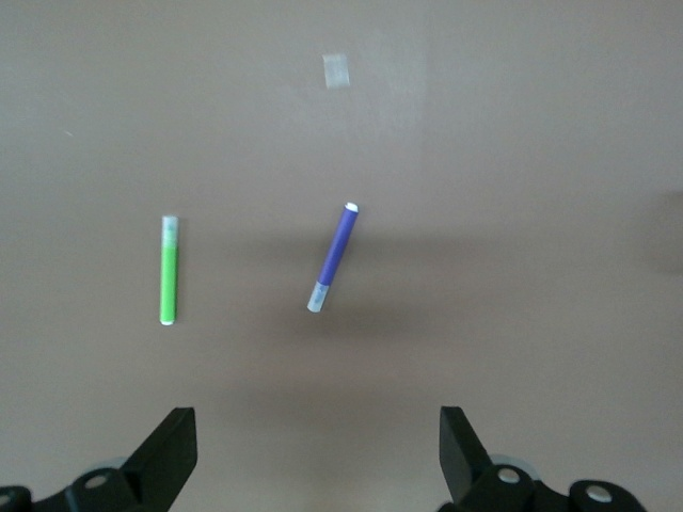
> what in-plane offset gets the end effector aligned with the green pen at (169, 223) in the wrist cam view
left: 19.0 centimetres and up: 7.7 centimetres
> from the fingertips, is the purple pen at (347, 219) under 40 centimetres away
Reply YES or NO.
YES
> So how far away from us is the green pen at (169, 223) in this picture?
about 46.9 centimetres
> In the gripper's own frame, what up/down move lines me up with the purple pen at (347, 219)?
up: 8.2 centimetres
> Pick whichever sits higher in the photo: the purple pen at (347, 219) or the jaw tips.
the purple pen at (347, 219)
